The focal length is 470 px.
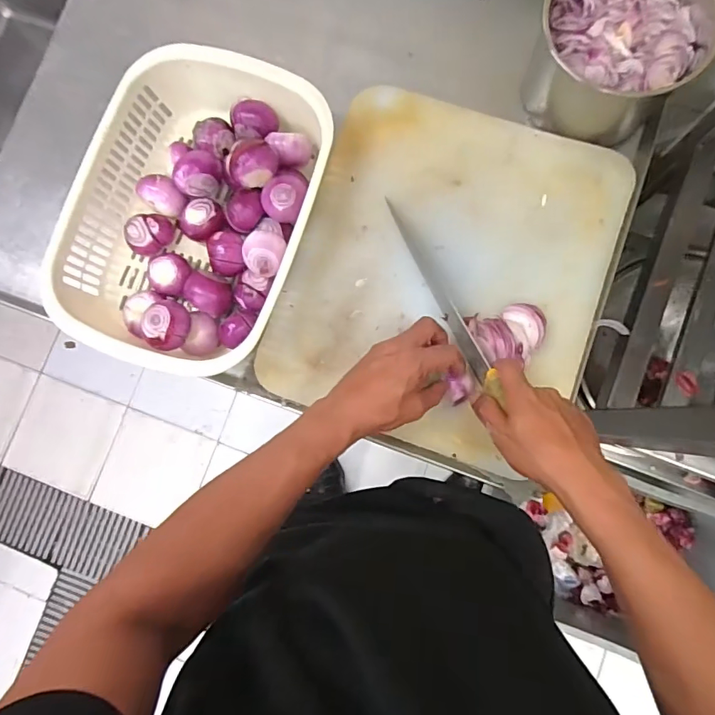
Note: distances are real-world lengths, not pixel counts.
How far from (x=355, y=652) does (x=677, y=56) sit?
62.5 cm

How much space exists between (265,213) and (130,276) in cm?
18.7

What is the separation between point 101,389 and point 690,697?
1495 mm

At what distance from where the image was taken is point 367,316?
549 mm

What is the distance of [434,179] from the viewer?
55.5cm

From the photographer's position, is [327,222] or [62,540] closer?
[327,222]

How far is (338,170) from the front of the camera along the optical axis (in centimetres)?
56.1

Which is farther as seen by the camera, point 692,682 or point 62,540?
point 62,540

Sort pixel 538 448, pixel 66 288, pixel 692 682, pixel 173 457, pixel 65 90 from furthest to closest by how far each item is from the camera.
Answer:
pixel 173 457 → pixel 65 90 → pixel 66 288 → pixel 538 448 → pixel 692 682

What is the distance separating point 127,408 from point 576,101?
1.36m

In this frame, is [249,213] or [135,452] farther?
[135,452]

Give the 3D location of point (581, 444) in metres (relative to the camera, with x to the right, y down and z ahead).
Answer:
(0.185, 0.072, 0.390)

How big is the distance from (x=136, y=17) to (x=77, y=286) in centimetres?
38.7

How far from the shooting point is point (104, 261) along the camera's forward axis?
0.57m

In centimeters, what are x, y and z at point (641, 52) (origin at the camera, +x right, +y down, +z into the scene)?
(29.7, -31.8, 49.4)

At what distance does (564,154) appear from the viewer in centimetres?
55.2

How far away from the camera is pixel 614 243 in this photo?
537 mm

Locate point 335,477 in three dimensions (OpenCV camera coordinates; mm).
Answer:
(-61, 340, 1339)

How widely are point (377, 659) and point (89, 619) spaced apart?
0.19 metres

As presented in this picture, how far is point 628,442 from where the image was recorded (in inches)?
25.29

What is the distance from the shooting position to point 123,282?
1.899 feet

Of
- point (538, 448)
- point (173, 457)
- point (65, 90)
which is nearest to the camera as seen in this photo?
point (538, 448)

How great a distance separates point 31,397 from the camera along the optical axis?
1431 mm
